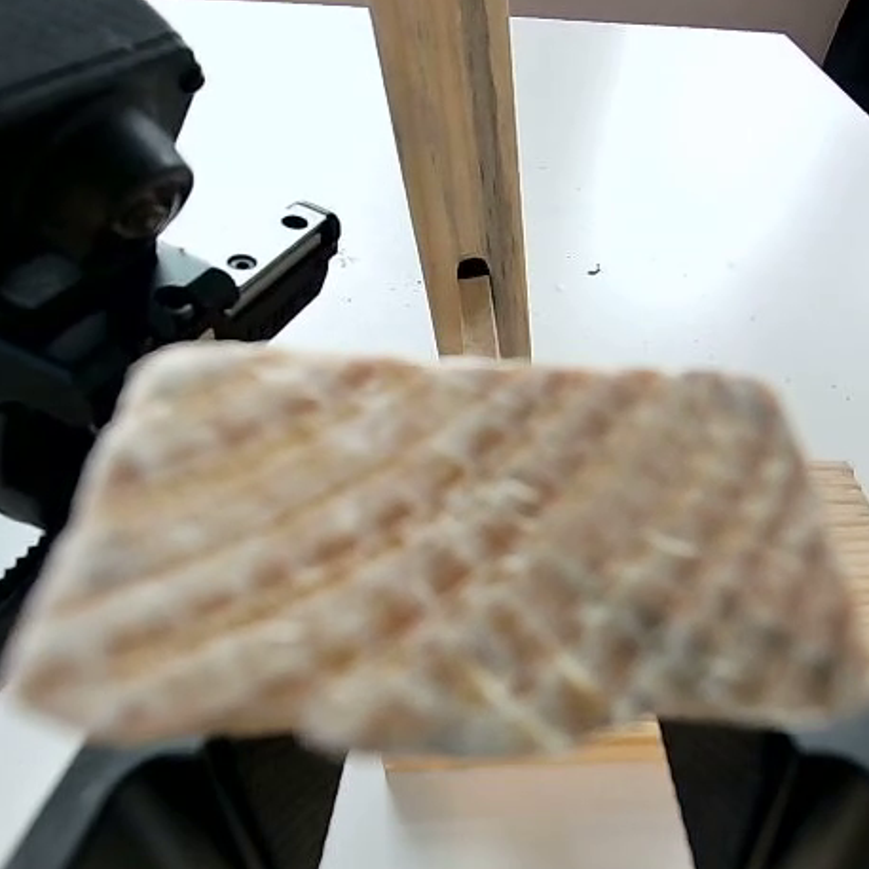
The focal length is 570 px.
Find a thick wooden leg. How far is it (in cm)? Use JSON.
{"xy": [441, 23], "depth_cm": 11.3}
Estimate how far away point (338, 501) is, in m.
0.061
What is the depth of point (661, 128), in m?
0.558
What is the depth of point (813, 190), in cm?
51.4
